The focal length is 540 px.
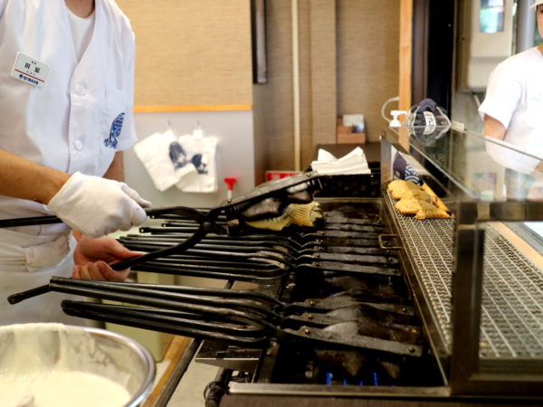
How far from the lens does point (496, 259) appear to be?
1.09m

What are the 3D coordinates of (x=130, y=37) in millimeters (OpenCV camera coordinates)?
(-438, -517, 1667)

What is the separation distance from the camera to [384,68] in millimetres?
3869

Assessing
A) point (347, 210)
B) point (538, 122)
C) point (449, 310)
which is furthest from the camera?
point (538, 122)

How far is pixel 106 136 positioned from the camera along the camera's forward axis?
5.05 ft

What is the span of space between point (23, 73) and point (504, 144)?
3.72ft

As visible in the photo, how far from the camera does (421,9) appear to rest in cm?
308

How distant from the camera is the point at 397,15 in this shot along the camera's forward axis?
3.75 m

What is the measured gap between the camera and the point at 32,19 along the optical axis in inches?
50.1

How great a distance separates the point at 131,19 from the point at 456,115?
2114 mm

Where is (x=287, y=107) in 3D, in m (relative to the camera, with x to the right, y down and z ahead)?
(0.12, -0.72, 4.01)

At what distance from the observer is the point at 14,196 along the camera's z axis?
1.14m

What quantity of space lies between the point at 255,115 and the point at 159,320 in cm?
263

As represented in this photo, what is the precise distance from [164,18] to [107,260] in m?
2.31

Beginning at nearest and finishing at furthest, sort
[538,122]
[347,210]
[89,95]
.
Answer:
[89,95], [347,210], [538,122]

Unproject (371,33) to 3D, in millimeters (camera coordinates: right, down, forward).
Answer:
(712, -1215, 3812)

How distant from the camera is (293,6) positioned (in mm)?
3789

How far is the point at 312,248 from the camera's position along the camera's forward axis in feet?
4.20

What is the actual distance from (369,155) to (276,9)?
5.10 ft

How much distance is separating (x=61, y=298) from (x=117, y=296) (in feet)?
2.10

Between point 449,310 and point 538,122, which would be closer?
point 449,310

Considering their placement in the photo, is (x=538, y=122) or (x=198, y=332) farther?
(x=538, y=122)

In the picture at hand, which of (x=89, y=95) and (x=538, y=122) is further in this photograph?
(x=538, y=122)
